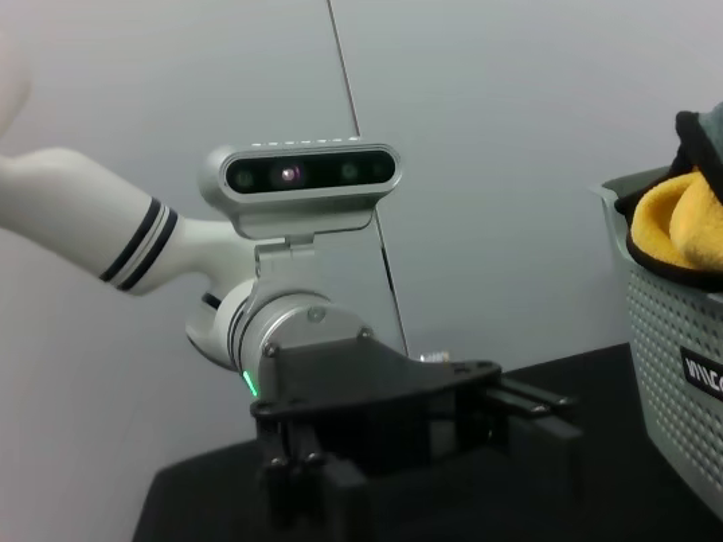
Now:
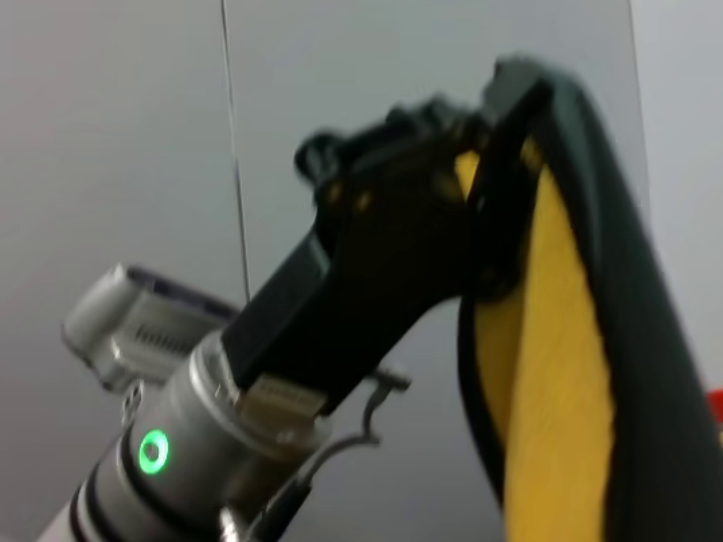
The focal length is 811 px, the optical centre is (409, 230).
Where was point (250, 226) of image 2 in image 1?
[340, 35]
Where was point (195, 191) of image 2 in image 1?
[287, 8]
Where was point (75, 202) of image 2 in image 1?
[187, 32]
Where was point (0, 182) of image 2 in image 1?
[121, 21]
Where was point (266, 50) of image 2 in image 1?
out of view
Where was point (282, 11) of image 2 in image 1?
out of view
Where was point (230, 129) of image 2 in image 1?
out of view
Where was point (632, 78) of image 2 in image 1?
out of view
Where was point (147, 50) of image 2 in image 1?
out of view
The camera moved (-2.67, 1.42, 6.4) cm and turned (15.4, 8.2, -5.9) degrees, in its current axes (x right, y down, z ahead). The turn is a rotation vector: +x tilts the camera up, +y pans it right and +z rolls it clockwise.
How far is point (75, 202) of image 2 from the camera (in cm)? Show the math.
In image 1: (187, 32)
Lens distortion: small
Corrected for the turn = (187, 32) rotated by (-15.4, -8.2, 5.9) degrees = (77, 222)
Disparity in y = 222 − 202 = 20 px
Pixels from centre = 222 − 230 = -8 px
Depth = (focal length × move down − pixels from centre × move ahead) ÷ disparity = (811 × 1.42 − (-8) × 6.4) ÷ 20 = (1151.62 − (-51.2)) ÷ 20 = 1202.82 ÷ 20 = 60.1 cm
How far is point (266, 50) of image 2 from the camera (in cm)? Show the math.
In image 1: out of view, so can't triangulate
Depth ≈ 62.8 cm
